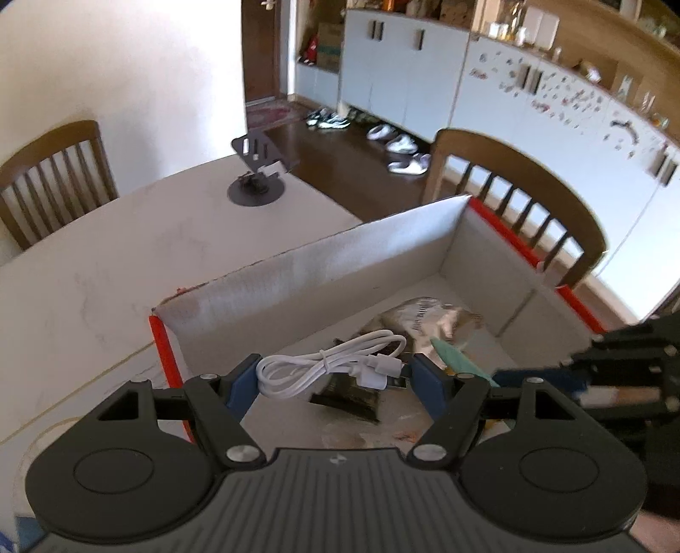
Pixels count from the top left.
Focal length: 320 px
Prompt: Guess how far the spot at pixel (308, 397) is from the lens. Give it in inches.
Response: That's 9.9 inches.

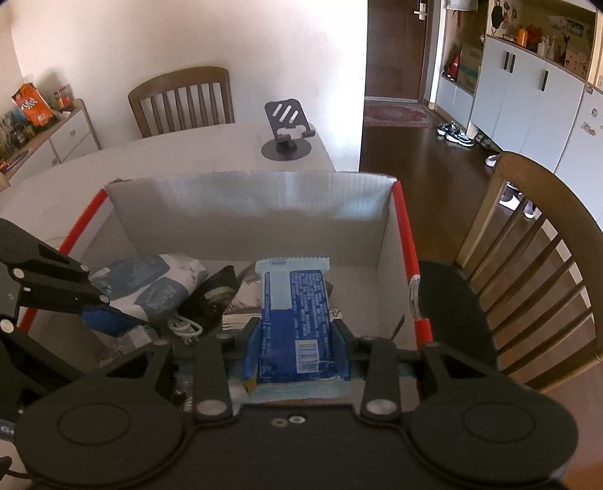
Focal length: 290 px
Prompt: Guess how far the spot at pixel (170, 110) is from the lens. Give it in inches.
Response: That's 41.9 inches.

